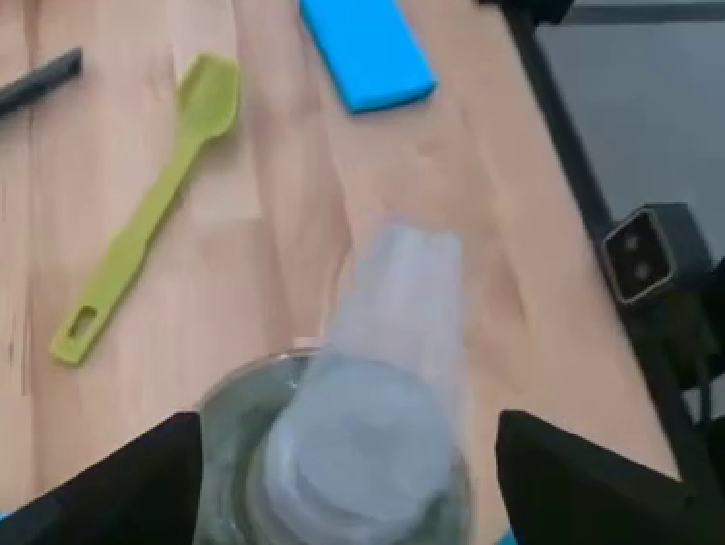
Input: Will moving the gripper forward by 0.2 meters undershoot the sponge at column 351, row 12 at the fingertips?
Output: Yes.
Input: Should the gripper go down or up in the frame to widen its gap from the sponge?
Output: Down.
